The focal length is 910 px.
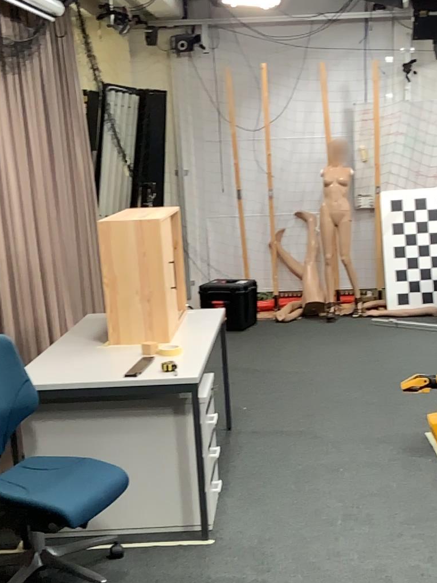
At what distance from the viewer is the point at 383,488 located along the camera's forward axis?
169 inches

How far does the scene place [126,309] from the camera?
173 inches

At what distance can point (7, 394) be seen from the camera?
11.6ft

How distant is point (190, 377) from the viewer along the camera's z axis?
386cm

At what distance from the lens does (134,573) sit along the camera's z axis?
356cm

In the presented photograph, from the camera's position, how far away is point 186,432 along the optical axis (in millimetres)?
3796

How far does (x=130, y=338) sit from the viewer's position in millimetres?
4371

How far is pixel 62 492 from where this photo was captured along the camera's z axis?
11.0ft

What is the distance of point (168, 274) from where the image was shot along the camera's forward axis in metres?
4.54
